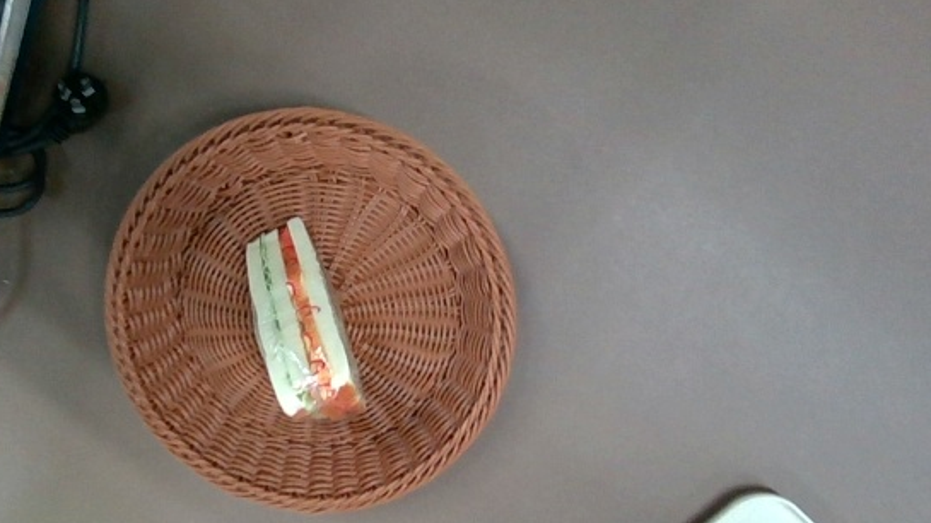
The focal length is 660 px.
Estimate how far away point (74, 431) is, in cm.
57.2
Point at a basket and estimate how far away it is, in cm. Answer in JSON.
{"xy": [438, 411], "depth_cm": 50.5}
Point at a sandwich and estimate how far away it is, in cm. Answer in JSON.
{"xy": [303, 330], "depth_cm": 42.3}
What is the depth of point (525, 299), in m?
0.51
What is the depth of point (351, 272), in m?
0.50
